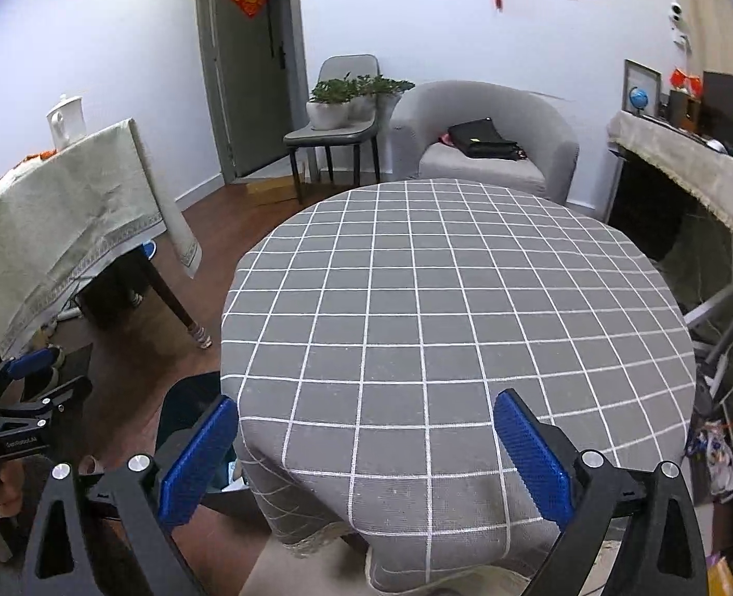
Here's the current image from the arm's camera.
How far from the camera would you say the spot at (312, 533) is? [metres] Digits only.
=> 0.248
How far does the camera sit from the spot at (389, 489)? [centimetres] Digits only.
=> 14.5
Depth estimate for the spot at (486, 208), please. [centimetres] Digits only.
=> 39.6
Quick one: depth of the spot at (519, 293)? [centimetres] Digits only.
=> 26.0
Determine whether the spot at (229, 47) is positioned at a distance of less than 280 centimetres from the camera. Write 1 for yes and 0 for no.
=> 1
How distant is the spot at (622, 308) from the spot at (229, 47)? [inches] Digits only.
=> 108.7
